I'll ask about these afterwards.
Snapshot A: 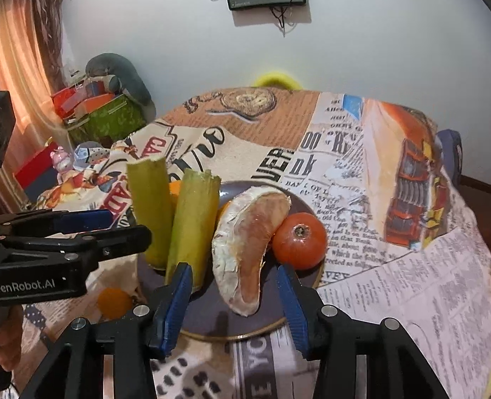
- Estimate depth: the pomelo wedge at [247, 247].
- 16.1 cm
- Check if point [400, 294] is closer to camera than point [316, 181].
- yes
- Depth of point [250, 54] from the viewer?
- 103.6 cm
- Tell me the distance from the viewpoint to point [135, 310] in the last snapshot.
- 6.8 cm
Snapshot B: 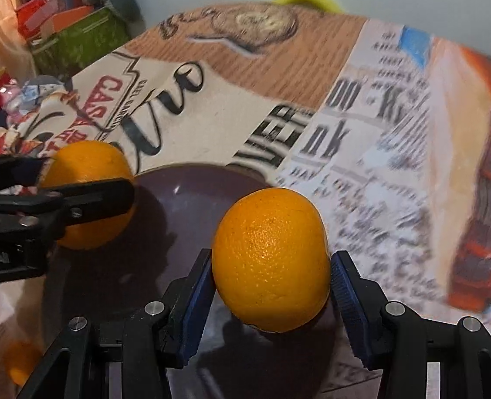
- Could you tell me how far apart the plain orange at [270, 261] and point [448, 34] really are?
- 121.1 cm
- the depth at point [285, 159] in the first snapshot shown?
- 35.1 cm
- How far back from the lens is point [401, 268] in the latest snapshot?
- 15.0 cm
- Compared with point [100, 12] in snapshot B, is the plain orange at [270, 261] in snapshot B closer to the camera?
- yes
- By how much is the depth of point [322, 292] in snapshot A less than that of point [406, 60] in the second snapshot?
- 9.1 cm
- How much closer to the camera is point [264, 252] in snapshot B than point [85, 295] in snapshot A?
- 9.0 cm
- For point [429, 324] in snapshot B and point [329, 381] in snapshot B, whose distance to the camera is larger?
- point [329, 381] in snapshot B
